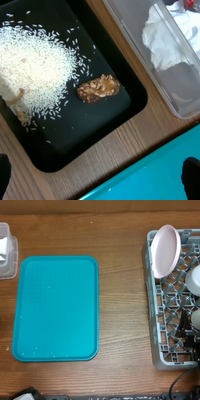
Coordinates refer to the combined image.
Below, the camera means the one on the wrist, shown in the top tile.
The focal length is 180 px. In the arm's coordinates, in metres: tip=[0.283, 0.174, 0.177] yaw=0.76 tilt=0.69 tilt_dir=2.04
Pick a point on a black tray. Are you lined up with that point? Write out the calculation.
Black tray: pixel (85, 129)
Spot straight below the gripper: (68, 147)
Offset right in the picture ≈ 0.025 m
Offset up in the picture ≈ 0.028 m
Picture right, in the arm's axes = (cos(yaw), sin(yaw)) = (cos(0.76), sin(0.76)) = (0.725, 0.689)
Picture up, in the arm's axes = (-sin(yaw), cos(yaw)) = (-0.689, 0.725)
Move = offset right · picture right + offset up · picture up = 0.025 · (0.725, 0.689) + 0.028 · (-0.689, 0.725) = (-0.001, 0.038) m
New position = tip + move = (0.283, 0.174) + (-0.001, 0.038) = (0.282, 0.212) m
Distance to move = √((-0.001)² + 0.038²) = 0.038 m
Lined up (within 0.02 m)? 0.038 ≥ 0.02, so no
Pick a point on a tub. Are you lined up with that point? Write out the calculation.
Tub: pixel (180, 95)
Spot straight below the gripper: (68, 147)
Offset right in the picture ≈ 0.177 m
Offset up in the picture ≈ 0.083 m
Picture right, in the arm's axes = (cos(yaw), sin(yaw)) = (cos(0.76), sin(0.76)) = (0.725, 0.689)
Picture up, in the arm's axes = (-sin(yaw), cos(yaw)) = (-0.689, 0.725)
Move = offset right · picture right + offset up · picture up = 0.177 · (0.725, 0.689) + 0.083 · (-0.689, 0.725) = (0.071, 0.182) m
New position = tip + move = (0.283, 0.174) + (0.071, 0.182) = (0.354, 0.356) m
Distance to move = √(0.071² + 0.182²) = 0.195 m
Lined up (within 0.02 m)? 0.195 ≥ 0.02, so no
